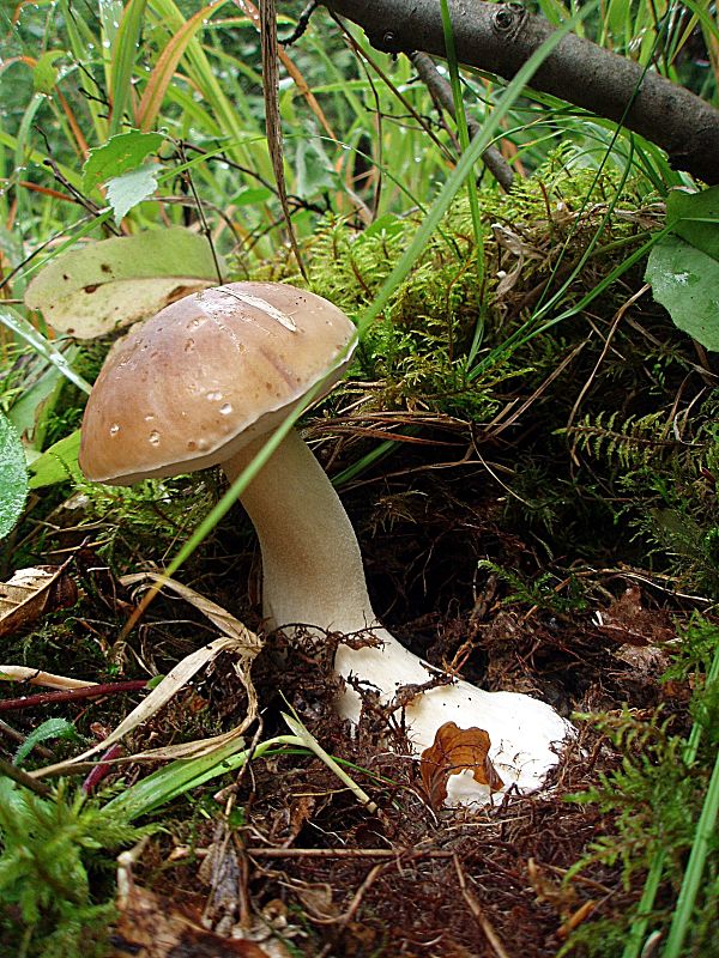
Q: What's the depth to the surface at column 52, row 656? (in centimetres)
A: About 26.8 centimetres from the camera.
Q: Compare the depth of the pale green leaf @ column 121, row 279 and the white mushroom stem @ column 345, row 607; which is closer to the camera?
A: It looks like the white mushroom stem is nearer.
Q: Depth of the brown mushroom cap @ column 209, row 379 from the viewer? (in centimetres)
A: Around 21.7 centimetres.
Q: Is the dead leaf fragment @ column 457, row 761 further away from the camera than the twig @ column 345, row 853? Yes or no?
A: Yes.
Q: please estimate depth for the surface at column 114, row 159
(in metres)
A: Around 0.275 metres.
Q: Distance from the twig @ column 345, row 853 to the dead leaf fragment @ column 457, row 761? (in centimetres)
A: About 4.8 centimetres apart.
